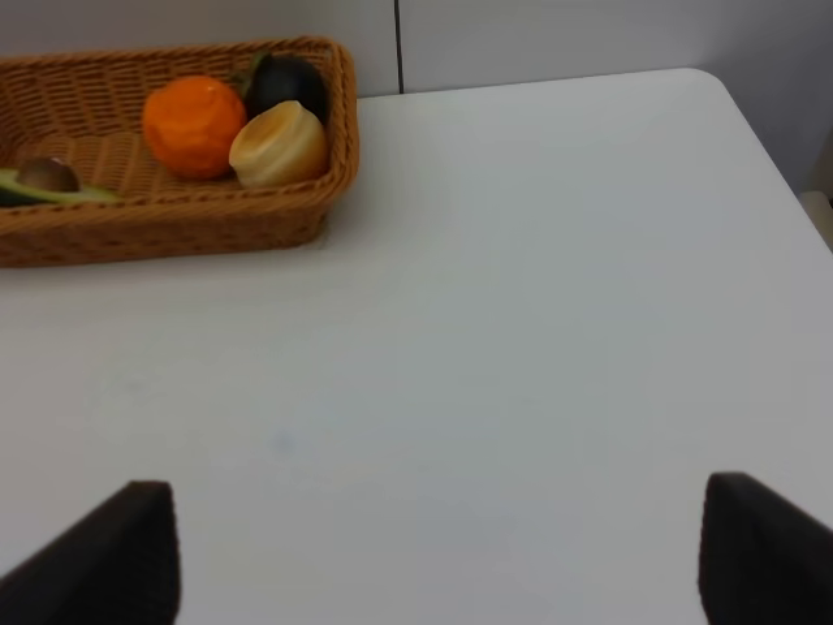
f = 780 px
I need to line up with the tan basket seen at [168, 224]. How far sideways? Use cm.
15.8 to the left
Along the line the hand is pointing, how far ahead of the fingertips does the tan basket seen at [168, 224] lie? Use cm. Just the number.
38.2
